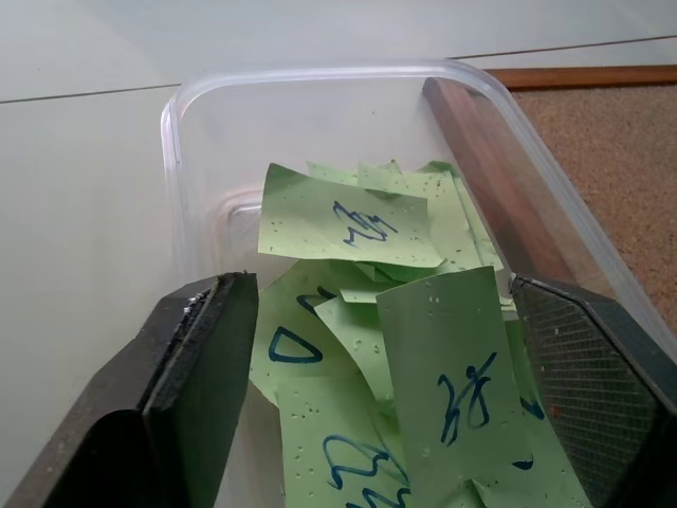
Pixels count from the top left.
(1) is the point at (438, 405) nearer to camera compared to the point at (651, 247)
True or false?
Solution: true
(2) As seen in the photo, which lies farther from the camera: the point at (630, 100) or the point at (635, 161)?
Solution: the point at (630, 100)
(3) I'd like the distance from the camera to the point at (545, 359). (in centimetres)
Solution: 8.4 cm
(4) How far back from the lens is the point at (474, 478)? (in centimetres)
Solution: 11.3 cm
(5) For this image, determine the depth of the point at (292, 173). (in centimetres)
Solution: 15.4 cm
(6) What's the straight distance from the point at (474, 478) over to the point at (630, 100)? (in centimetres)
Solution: 26.0 cm
